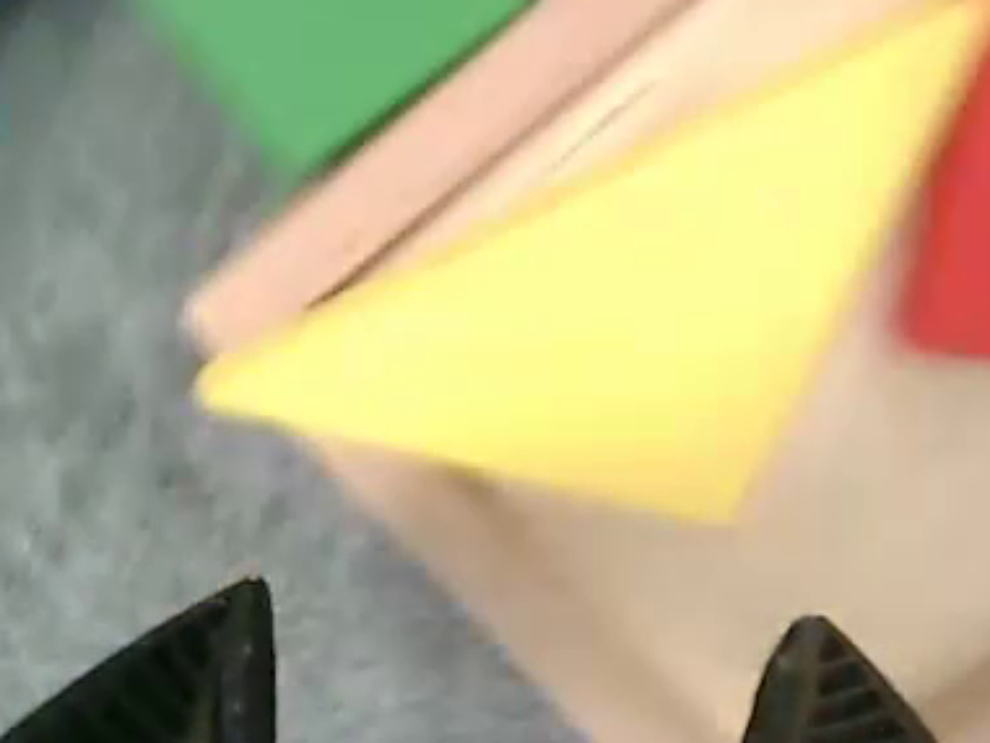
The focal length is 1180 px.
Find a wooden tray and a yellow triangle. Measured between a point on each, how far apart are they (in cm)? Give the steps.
Wooden tray: at (970, 596), depth: about 16.7 cm
Yellow triangle: at (632, 310), depth: about 14.0 cm
Difference in the image plane: about 6.6 cm
Depth difference = 16.7 - 14.0 = 2.7 cm
Straight-line distance = sqrt(difference in the image plane^2 + depth difference^2) = sqrt(6.6^2 + 2.7^2) = 7.1 cm
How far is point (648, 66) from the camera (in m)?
0.14
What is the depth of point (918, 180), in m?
0.14
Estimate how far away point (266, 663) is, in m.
0.12
